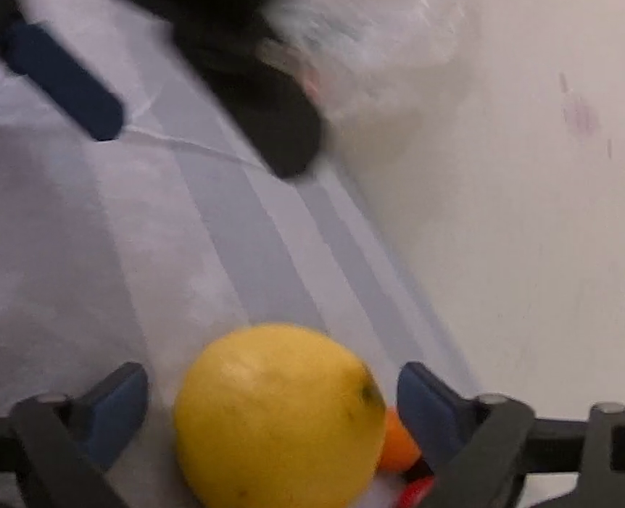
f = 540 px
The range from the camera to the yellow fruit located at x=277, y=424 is 12.1 centimeters.
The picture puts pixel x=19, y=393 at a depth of 11.8 centimeters.
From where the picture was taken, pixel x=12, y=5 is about 15.3 centimeters away.
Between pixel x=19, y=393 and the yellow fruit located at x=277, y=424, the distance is 6.5 centimeters.
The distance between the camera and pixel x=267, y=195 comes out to 30.4 centimeters.
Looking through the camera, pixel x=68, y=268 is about 15.8 centimeters away.
